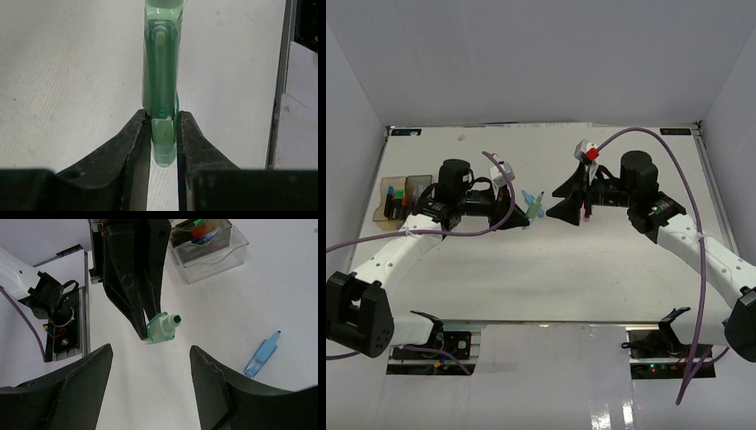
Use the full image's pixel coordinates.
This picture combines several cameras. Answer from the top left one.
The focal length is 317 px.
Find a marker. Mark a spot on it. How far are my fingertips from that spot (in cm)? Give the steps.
Where the fingertips would meet: pixel (165, 118), depth ≈ 14.9 cm
Marker: pixel (164, 49), depth ≈ 10.8 cm
Forward = object depth − fingertip depth = 10.8 − 14.9 = -4.1 cm
Right of the fingertips ≈ 0.1 cm
Down from the fingertips ≈ -2.8 cm
Straight-line distance = √(forward² + right² + down²) = √((-4.1)² + 0.1² + (-2.8)²) = 5.0 cm
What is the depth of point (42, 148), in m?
0.306
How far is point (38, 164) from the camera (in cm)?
30.0
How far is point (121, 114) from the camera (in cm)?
34.6
